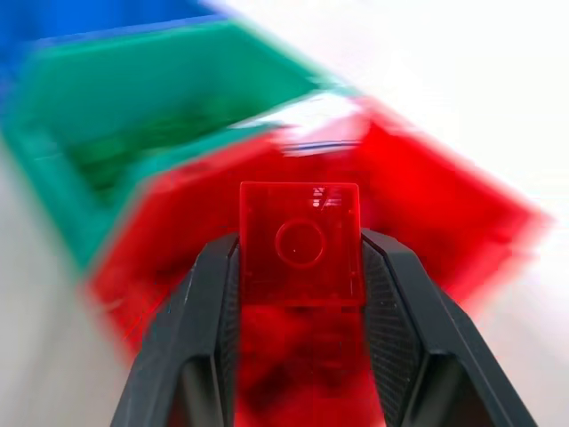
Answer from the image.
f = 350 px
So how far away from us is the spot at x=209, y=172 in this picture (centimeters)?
14.4 cm
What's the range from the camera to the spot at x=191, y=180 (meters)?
0.139 m
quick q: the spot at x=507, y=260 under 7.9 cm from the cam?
No
